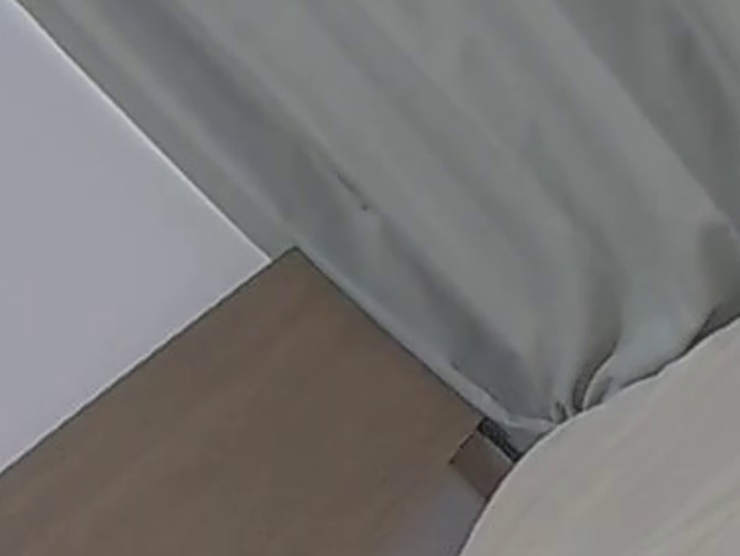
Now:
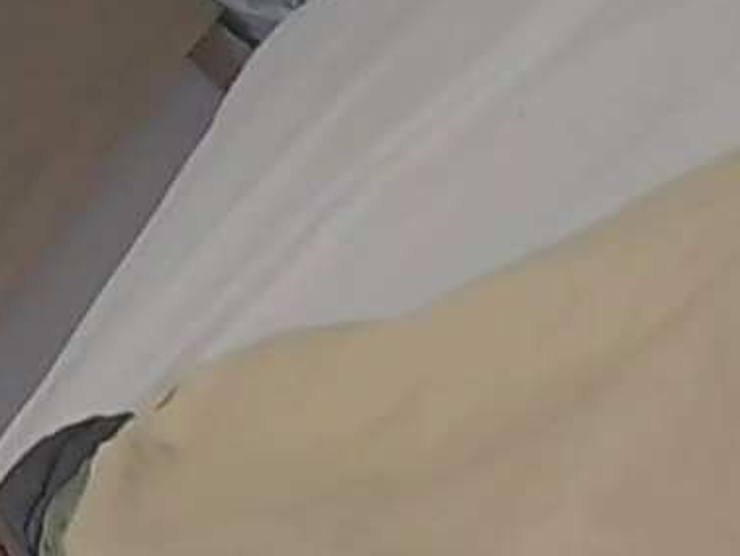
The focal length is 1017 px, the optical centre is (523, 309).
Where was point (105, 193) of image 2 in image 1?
out of view
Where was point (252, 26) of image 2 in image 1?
[512, 438]
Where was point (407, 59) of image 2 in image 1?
[681, 553]
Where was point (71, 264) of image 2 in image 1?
out of view
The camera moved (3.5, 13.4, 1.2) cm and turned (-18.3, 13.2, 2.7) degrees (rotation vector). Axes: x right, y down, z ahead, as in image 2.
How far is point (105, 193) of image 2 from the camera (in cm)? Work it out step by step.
In image 1: out of view, so can't triangulate
Estimated depth: about 124.9 cm
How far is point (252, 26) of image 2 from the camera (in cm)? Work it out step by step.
In image 1: (512, 438)
Lens distortion: too large to triangulate
Estimated depth: about 145.3 cm
